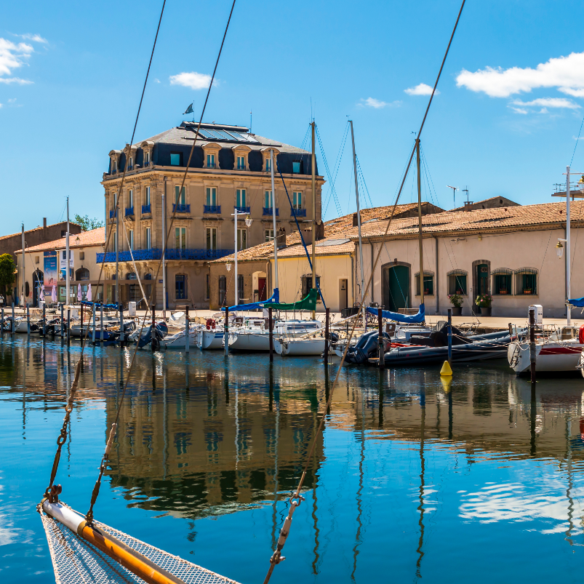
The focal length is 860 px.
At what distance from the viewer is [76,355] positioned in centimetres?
4598

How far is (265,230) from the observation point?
71.1 meters

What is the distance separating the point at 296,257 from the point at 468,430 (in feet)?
116

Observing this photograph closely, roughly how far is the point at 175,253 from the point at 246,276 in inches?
273

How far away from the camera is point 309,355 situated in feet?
132

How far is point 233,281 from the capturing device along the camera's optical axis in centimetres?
6732

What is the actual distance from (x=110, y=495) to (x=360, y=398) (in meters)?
13.6

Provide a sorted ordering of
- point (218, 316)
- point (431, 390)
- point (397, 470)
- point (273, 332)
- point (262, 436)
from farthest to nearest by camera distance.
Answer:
point (218, 316)
point (273, 332)
point (431, 390)
point (262, 436)
point (397, 470)

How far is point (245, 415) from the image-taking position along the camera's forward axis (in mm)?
23676

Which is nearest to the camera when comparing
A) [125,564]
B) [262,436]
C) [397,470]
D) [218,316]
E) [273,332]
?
[125,564]

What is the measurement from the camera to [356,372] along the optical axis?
3441 cm

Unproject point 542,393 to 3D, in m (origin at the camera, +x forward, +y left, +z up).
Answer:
(27.70, -8.23, -3.32)

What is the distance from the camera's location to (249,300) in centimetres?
6350

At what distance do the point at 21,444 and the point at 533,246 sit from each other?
2935cm

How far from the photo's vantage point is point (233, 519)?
12.8 metres

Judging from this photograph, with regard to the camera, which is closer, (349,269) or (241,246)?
(349,269)

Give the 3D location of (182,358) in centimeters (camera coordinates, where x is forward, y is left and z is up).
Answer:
(4237, 534, -329)

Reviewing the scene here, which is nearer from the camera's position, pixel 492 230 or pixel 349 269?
pixel 492 230

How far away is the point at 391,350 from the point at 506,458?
1854 centimetres

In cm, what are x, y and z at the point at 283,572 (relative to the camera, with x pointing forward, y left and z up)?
(1030, 11, -340)

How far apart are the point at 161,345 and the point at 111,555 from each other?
4008cm

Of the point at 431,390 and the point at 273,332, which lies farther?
the point at 273,332

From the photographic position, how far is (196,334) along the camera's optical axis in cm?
4623
